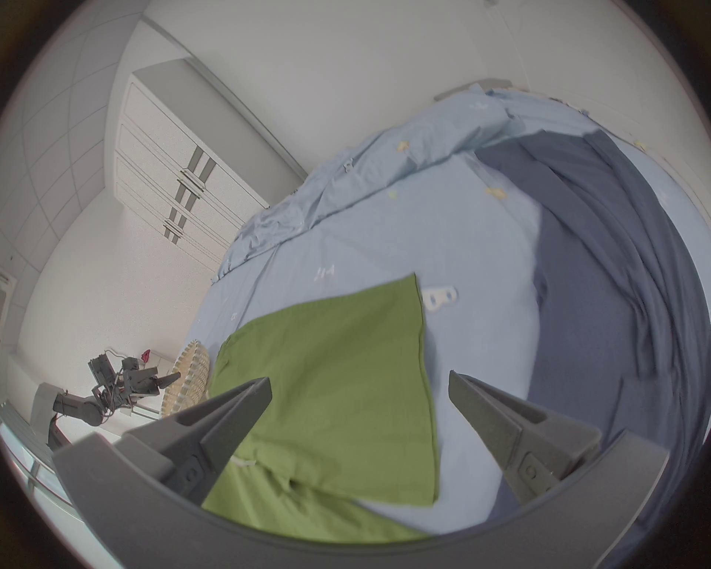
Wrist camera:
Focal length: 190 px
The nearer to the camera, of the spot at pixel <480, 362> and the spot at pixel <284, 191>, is the spot at pixel <480, 362>.
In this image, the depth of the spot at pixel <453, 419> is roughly 137 millimetres.
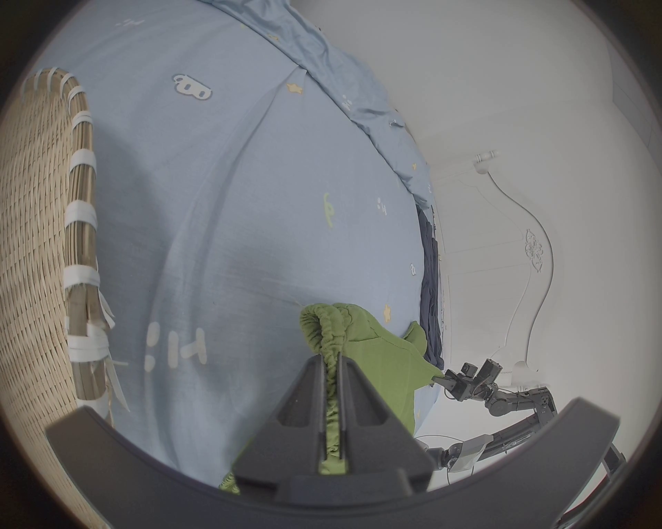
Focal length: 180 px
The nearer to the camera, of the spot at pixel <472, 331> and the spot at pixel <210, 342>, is the spot at pixel <210, 342>.
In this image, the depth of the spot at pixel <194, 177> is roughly 116 millimetres.
